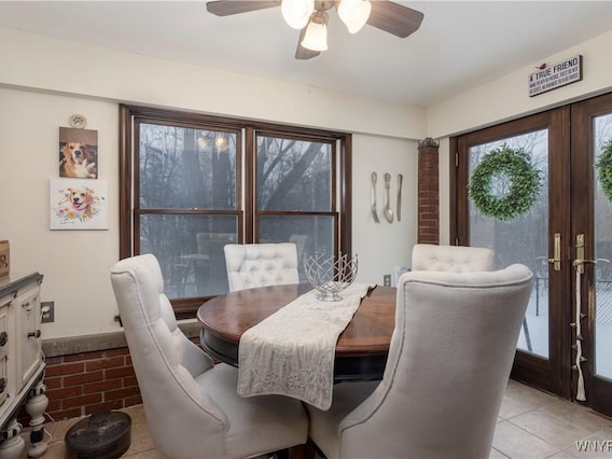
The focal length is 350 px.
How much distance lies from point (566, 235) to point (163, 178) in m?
3.06

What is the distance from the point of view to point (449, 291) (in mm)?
925

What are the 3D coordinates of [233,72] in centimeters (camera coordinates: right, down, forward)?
(-59, -127, 281)

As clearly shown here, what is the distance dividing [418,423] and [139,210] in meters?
2.35

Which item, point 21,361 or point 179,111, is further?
point 179,111

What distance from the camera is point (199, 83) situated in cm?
269

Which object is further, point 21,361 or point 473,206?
point 473,206

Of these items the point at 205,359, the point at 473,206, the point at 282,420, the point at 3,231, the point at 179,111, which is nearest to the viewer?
the point at 282,420

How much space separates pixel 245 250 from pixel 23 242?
1415 millimetres

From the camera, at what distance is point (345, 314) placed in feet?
5.29

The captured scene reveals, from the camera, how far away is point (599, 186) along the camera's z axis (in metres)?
2.43

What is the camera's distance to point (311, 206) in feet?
11.1

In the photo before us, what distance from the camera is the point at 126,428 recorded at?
6.40ft

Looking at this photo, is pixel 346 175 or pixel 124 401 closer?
pixel 124 401

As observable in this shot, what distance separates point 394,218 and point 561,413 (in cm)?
203

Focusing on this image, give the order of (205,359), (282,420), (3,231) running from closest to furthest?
(282,420), (205,359), (3,231)

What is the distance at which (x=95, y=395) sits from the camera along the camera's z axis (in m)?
2.35

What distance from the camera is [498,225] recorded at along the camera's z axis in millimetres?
3144

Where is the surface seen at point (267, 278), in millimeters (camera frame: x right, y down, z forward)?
(-286, 363, 2588)

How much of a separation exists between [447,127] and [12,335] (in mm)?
3674

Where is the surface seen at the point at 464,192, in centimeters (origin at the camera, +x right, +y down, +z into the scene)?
(154, -36, 346)

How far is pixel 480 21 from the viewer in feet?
7.03

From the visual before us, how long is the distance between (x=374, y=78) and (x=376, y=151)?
806 mm
